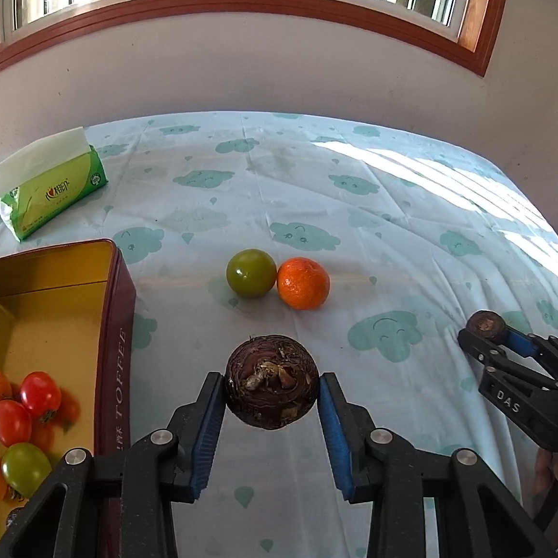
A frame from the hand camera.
Suppose someone stood far beyond both objects, looking straight back toward the camera. Which would be nearer to them, the green tissue pack or the dark brown wrinkled fruit at [272, 376]?
Answer:
the green tissue pack
If the green fruit at [251, 270] were pushed directly away from the green tissue pack, would it move to the left or right in the image?
Answer:
right
Which way would a fan aimed from the green tissue pack at the dark brown wrinkled fruit at [272, 376] push the air, right or left as seen by the camera?
Answer:
right
Poking the gold tin tray at [56, 309] so it moves away from the image's vertical centre line: right or left side?
Answer:
right
Is a rightward sweep from the image centre the one that risks meeting the gold tin tray at [56, 309]?
Answer:
no
Suppose someone stood far beyond both objects, looking straight back toward the camera. Which would be nearer to them, the green tissue pack or the dark brown wrinkled fruit at [272, 376]?
Answer:
the green tissue pack
